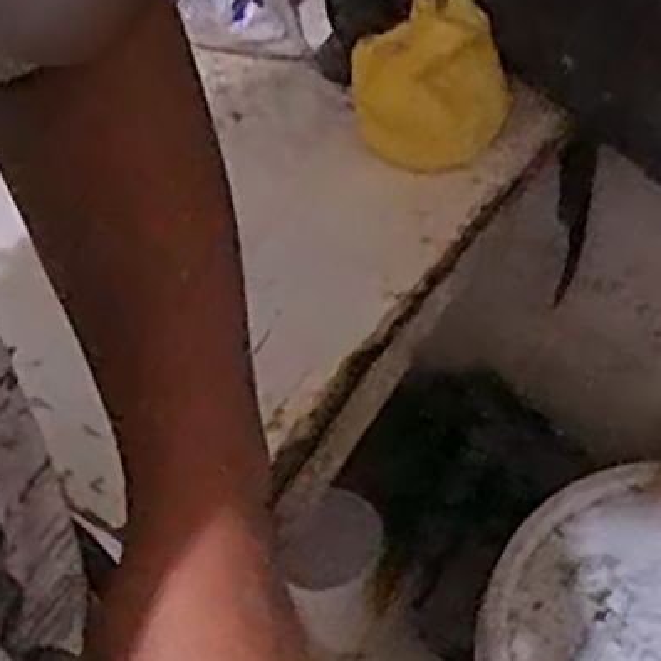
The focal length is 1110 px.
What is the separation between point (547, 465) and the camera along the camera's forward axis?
994 millimetres

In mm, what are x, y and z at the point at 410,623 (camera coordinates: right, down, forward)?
(74, 274, 1029)

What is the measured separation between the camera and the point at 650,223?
0.774 m

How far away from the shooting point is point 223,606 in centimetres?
34.3

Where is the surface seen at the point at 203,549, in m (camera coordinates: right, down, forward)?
(-0.040, 0.069, 0.350)

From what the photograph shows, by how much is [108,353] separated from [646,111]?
1.485 feet

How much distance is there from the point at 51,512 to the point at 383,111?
0.384 m

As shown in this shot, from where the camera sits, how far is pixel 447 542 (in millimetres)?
1023

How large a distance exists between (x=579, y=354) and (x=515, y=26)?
31.1 centimetres

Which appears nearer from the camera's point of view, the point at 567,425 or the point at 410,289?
the point at 410,289

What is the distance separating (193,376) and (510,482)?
26.32 inches

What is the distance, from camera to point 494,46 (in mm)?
721

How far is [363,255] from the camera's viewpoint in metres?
0.653

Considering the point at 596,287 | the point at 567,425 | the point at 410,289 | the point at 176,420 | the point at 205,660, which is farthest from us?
the point at 567,425

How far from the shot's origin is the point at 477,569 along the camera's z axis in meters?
1.013

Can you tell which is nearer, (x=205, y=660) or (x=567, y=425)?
(x=205, y=660)

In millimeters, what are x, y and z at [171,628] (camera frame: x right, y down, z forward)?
(-49, 91, 341)

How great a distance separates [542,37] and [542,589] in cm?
43.7

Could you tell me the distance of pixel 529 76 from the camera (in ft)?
2.406

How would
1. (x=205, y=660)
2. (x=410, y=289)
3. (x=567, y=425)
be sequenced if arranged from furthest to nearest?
(x=567, y=425), (x=410, y=289), (x=205, y=660)

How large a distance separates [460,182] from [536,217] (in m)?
0.189

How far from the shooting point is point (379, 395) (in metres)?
0.646
